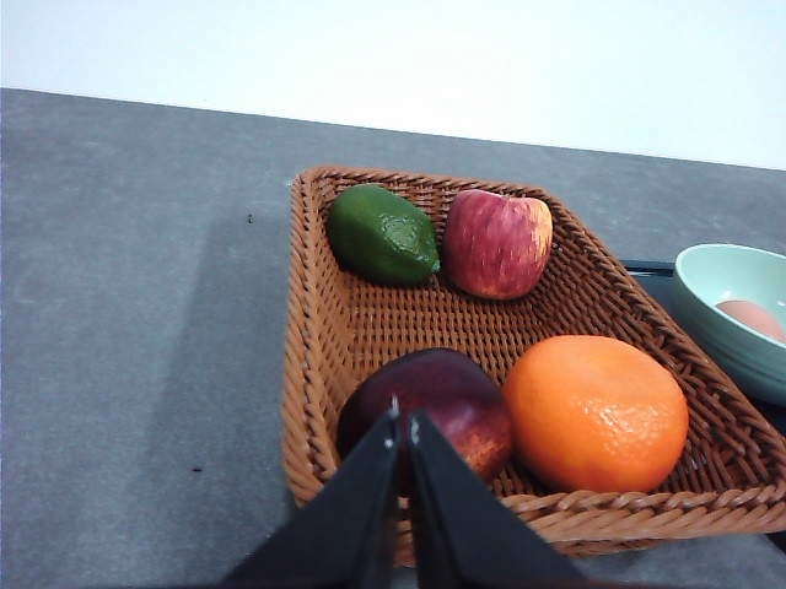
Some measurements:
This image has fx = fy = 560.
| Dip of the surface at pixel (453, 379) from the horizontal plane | 9° |
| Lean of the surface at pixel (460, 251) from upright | 4° |
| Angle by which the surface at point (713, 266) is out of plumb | 30° |
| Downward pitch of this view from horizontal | 32° |
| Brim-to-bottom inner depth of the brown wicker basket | 5.6cm |
